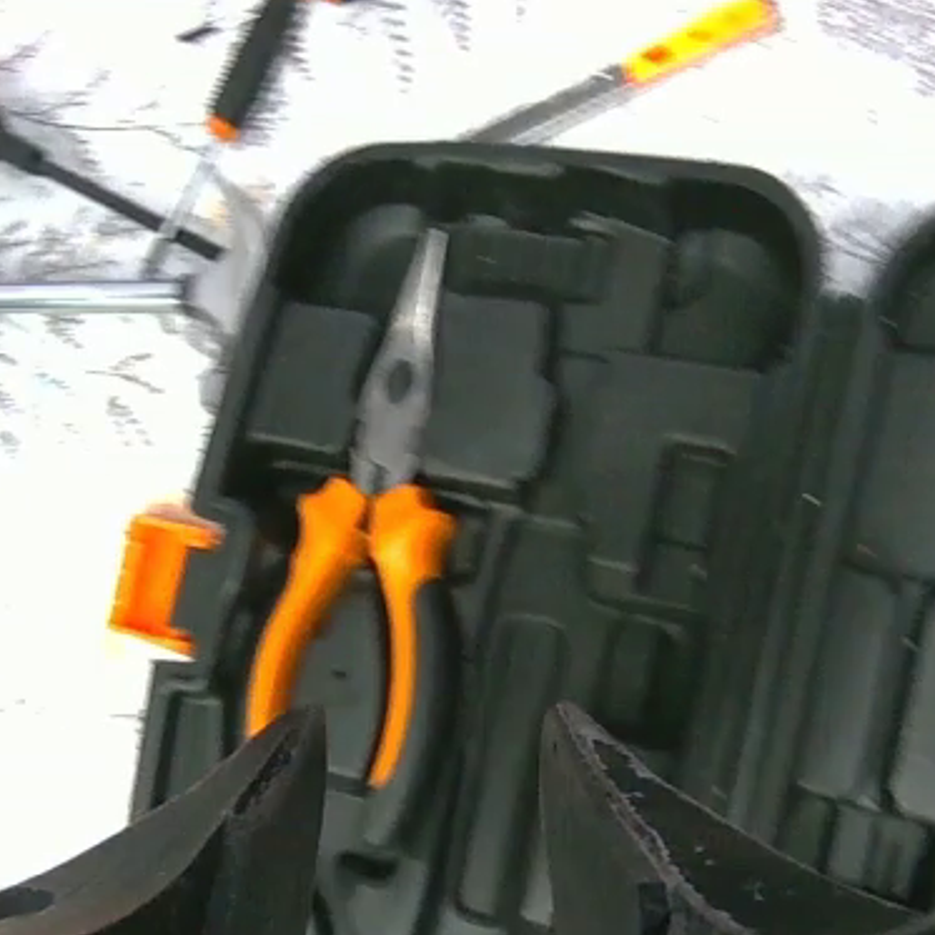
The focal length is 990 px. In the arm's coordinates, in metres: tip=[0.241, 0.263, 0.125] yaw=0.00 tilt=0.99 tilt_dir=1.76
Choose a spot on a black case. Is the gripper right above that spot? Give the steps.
Black case: pixel (873, 562)
Spot straight below the gripper: (562, 712)
Gap right in the picture ~ 0.075 m
Gap up in the picture ~ 0.033 m
Picture right, in the arm's axes = (cos(yaw), sin(yaw)) = (cos(0.00), sin(0.00)) = (1.000, 0.000)
Picture up, in the arm's axes = (-sin(yaw), cos(yaw)) = (0.000, 1.000)
Move = gap right * picture right + gap up * picture up = 0.075 * (1.000, 0.000) + 0.033 * (0.000, 1.000) = (0.075, 0.033) m
Target = tip + move = (0.241, 0.263) + (0.075, 0.033) = (0.316, 0.296) m
Length of the move = sqrt(0.075**2 + 0.033**2) = 0.082 m
Lined up (within 0.02 m)? 0.082 >= 0.02, so no
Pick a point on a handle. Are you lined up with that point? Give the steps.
Handle: pixel (412, 532)
Spot straight below the gripper: (562, 712)
Gap right in the picture ~ -0.033 m
Gap up in the picture ~ 0.046 m
Picture right, in the arm's axes = (cos(yaw), sin(yaw)) = (cos(0.00), sin(0.00)) = (1.000, 0.000)
Picture up, in the arm's axes = (-sin(yaw), cos(yaw)) = (0.000, 1.000)
Move = gap right * picture right + gap up * picture up = -0.033 * (1.000, 0.000) + 0.046 * (0.000, 1.000) = (-0.033, 0.046) m
Target = tip + move = (0.241, 0.263) + (-0.033, 0.046) = (0.208, 0.309) m
Length of the move = sqrt((-0.033)**2 + 0.046**2) = 0.057 m
Lined up (within 0.02 m)? 0.057 >= 0.02, so no
